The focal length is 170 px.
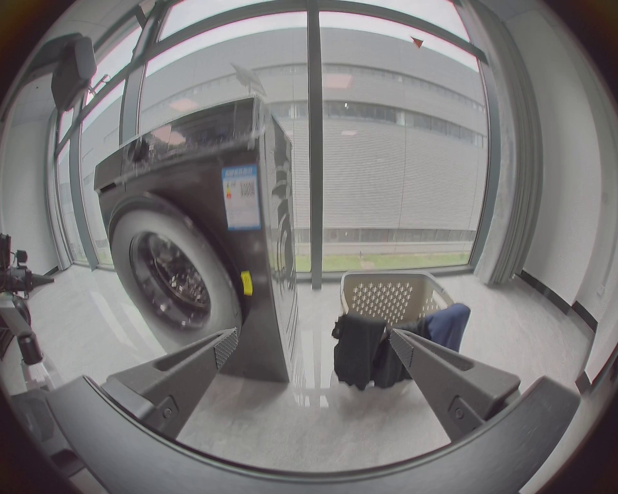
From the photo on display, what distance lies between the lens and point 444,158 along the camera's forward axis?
35.66 inches

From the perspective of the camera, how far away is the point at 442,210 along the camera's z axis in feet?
3.45

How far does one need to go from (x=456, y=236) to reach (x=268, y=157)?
156.0cm

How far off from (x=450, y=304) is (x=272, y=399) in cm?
69.7

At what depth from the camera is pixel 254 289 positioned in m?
0.35

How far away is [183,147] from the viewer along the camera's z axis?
0.23 metres

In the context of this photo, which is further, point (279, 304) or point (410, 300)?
point (410, 300)

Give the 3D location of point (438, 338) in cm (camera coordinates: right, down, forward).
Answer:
(35.9, 25.4, 35.7)

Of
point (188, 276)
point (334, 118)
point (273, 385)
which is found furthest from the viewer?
point (334, 118)

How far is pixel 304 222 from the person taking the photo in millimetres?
1032

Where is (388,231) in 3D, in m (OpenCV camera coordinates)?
(0.559, -0.107, 1.119)

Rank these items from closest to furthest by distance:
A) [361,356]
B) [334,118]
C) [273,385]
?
[361,356], [273,385], [334,118]

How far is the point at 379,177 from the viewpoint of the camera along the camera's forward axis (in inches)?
38.68

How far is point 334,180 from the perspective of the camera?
99.7 centimetres

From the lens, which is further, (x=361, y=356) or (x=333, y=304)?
(x=333, y=304)

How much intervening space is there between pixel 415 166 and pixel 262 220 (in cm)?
113.7

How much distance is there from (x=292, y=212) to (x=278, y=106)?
70.7 cm

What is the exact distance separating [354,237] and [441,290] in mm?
694

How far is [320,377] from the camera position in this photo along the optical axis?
1.804 ft

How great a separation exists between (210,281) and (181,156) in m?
0.25

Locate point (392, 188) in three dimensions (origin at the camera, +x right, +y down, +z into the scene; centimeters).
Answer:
(55.1, -38.6, 100.8)

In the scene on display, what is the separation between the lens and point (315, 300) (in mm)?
1008

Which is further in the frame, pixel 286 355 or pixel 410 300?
pixel 410 300
